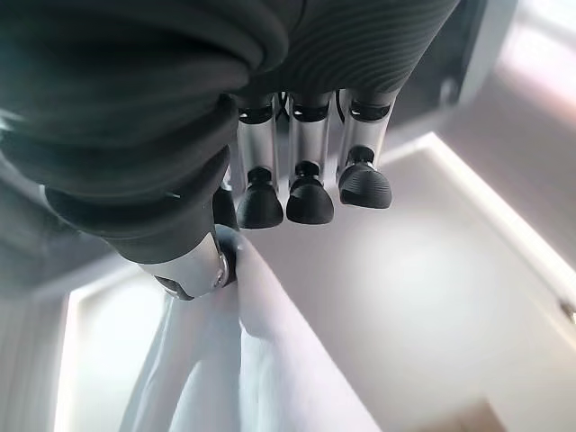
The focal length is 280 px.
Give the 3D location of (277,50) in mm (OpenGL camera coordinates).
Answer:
(1, 38, -60)

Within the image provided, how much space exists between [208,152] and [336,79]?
2.13 inches

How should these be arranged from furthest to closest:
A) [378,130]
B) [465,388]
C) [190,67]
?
[465,388] > [378,130] > [190,67]

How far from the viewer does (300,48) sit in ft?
0.260

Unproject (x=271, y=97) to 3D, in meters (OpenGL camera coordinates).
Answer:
(-0.001, 0.064, -0.138)

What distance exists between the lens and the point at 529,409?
0.244 m

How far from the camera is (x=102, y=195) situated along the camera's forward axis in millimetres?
59

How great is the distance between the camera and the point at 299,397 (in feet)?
0.356

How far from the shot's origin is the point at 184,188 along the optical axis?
71 millimetres

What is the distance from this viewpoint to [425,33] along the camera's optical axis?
0.078m

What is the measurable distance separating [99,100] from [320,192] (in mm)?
124

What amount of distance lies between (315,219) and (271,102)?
0.211 feet

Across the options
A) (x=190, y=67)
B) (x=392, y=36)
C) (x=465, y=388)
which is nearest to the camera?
(x=190, y=67)

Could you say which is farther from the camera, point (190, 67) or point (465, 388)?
point (465, 388)

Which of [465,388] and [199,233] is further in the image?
[465,388]

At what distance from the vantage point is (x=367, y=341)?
0.306 meters

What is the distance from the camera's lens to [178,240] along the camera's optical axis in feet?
0.277

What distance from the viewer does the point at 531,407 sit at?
244 millimetres

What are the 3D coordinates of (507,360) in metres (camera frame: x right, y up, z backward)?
(0.218, -0.122, -0.265)

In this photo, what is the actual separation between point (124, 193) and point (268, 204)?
100 millimetres

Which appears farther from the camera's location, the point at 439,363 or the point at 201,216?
the point at 439,363

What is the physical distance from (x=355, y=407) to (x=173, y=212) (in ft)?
0.330

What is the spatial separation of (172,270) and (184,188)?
36 mm
